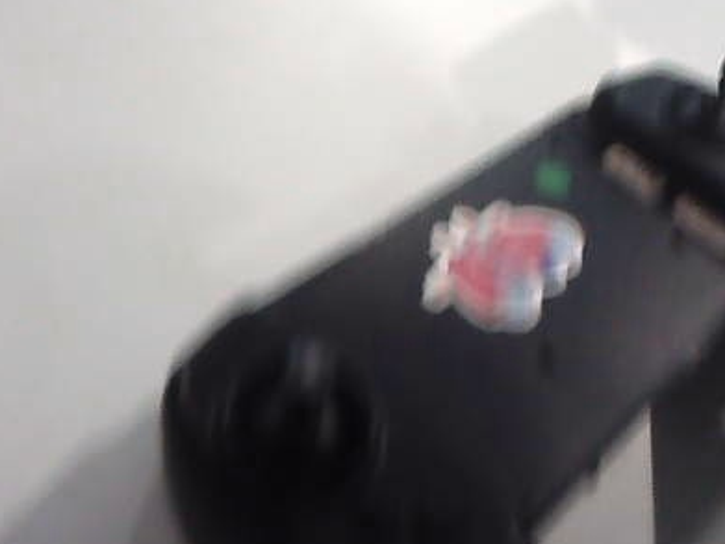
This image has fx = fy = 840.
The scene depth at the reddish sticker at (505, 262) is 8.6 inches.
Between pixel (659, 125) and pixel (316, 398), the lens is nearest to pixel (316, 398).
Between the blurred dark knob at (310, 398) and the reddish sticker at (505, 262), the distance is 3.0 inches.
The vector from pixel (577, 433) to pixel (659, 125) has a length of 4.4 inches.
The z-distance from the camera to pixel (462, 138) is 11.2 inches.
Looking through the camera, pixel (577, 433) is about 7.5 inches away.
The range from the camera to the blurred dark knob at (310, 398) is 6.5 inches.
Straight-line distance, pixel (316, 398) to pixel (618, 314): 3.7 inches.
